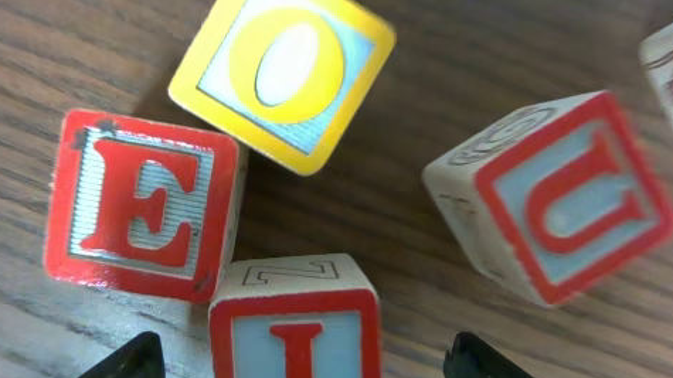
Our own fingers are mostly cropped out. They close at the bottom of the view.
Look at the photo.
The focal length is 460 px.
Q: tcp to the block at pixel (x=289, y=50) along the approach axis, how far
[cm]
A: 0.9 centimeters.
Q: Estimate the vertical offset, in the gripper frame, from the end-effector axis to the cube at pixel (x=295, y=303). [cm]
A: The cube at pixel (x=295, y=303) is 2.0 centimeters up.
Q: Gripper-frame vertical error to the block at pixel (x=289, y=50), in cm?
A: Looks like 6.0 centimeters up.
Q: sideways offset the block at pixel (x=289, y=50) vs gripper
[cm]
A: 0.1 centimeters left, approximately.
